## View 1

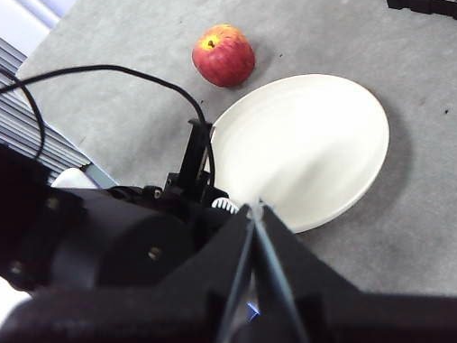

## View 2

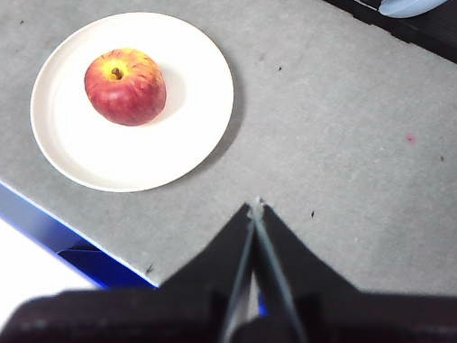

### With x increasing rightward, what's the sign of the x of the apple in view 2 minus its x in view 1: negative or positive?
negative

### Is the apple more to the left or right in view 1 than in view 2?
right

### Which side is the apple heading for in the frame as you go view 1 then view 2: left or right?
left

